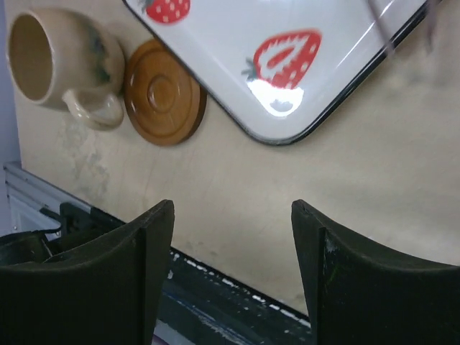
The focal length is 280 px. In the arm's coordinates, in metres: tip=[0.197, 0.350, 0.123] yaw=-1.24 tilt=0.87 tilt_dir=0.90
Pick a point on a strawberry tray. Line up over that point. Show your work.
Strawberry tray: at (280, 62)
Spot straight below the gripper: (304, 173)
Error right in the picture ≈ -0.021 m
Error up in the picture ≈ 0.091 m
Picture right, in the arm's axes = (cos(yaw), sin(yaw)) = (cos(-1.24), sin(-1.24)) = (0.325, -0.946)
Picture up, in the arm's axes = (-sin(yaw), cos(yaw)) = (0.946, 0.325)
Move = error right * picture right + error up * picture up = -0.021 * (0.325, -0.946) + 0.091 * (0.946, 0.325) = (0.079, 0.049) m
New position = tip + move = (0.197, 0.350) + (0.079, 0.049) = (0.276, 0.399) m
Length of the move = sqrt(0.079^2 + 0.049^2) = 0.093 m
Already lined up (within 0.02 m)? 0.093 >= 0.02, so no
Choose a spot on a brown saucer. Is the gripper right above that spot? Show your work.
Brown saucer: at (165, 100)
Spot straight below the gripper: (304, 173)
Error right in the picture ≈ -0.149 m
Error up in the picture ≈ 0.066 m
Picture right, in the arm's axes = (cos(yaw), sin(yaw)) = (cos(-1.24), sin(-1.24)) = (0.325, -0.946)
Picture up, in the arm's axes = (-sin(yaw), cos(yaw)) = (0.946, 0.325)
Move = error right * picture right + error up * picture up = -0.149 * (0.325, -0.946) + 0.066 * (0.946, 0.325) = (0.014, 0.162) m
New position = tip + move = (0.197, 0.350) + (0.014, 0.162) = (0.211, 0.512) m
Length of the move = sqrt(0.014^2 + 0.162^2) = 0.163 m
Lined up (within 0.02 m)? 0.163 >= 0.02, so no
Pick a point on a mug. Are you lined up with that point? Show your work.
Mug: at (66, 62)
Spot straight below the gripper: (304, 173)
Error right in the picture ≈ -0.194 m
Error up in the picture ≈ 0.098 m
Picture right, in the arm's axes = (cos(yaw), sin(yaw)) = (cos(-1.24), sin(-1.24)) = (0.325, -0.946)
Picture up, in the arm's axes = (-sin(yaw), cos(yaw)) = (0.946, 0.325)
Move = error right * picture right + error up * picture up = -0.194 * (0.325, -0.946) + 0.098 * (0.946, 0.325) = (0.030, 0.215) m
New position = tip + move = (0.197, 0.350) + (0.030, 0.215) = (0.227, 0.565) m
Length of the move = sqrt(0.030^2 + 0.215^2) = 0.217 m
Lined up (within 0.02 m)? 0.217 >= 0.02, so no
